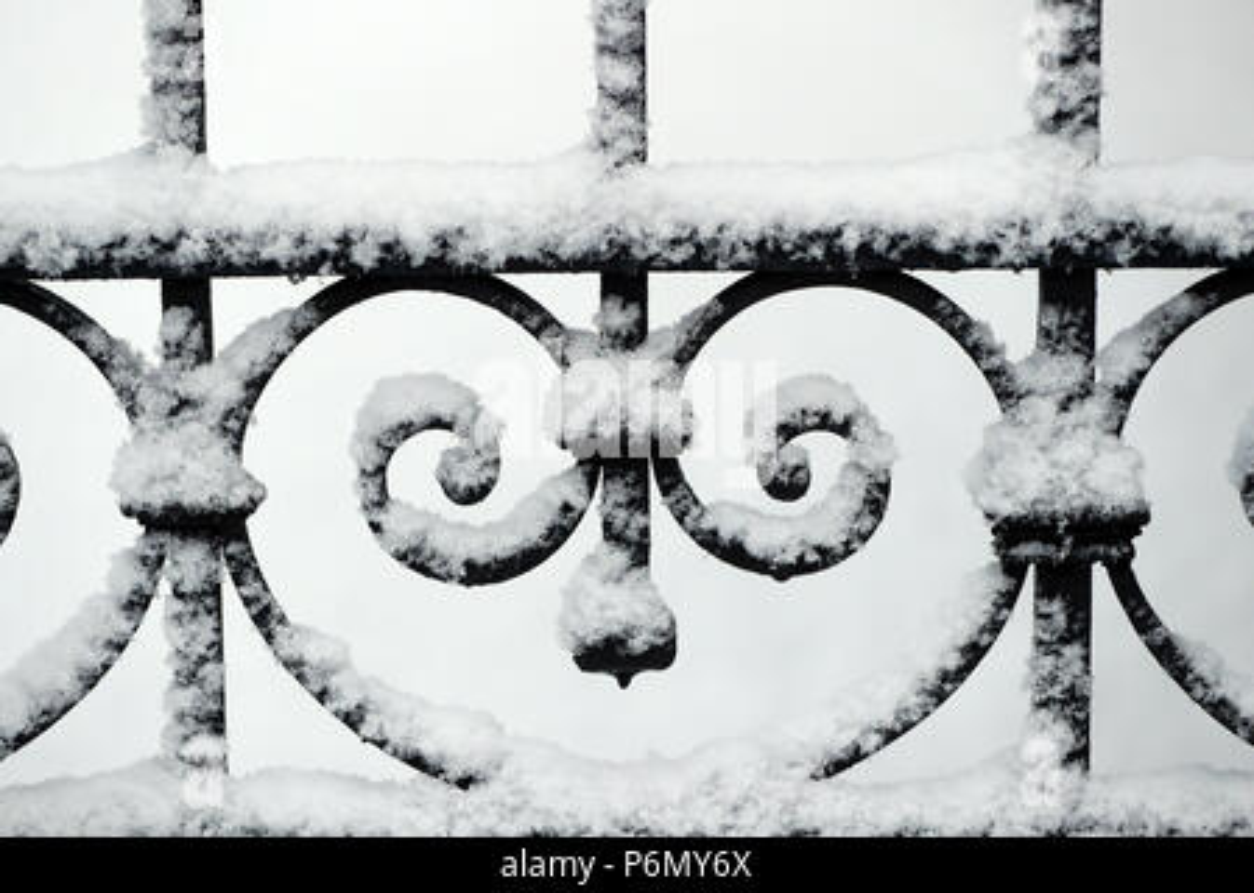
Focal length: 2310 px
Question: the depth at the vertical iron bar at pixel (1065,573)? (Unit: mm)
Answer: About 756 millimetres.

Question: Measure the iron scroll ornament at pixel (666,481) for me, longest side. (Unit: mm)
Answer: About 258 millimetres, I think.

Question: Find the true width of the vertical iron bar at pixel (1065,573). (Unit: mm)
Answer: roughly 17 millimetres

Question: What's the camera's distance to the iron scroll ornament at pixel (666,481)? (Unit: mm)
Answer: The camera is 750 millimetres from the iron scroll ornament at pixel (666,481).

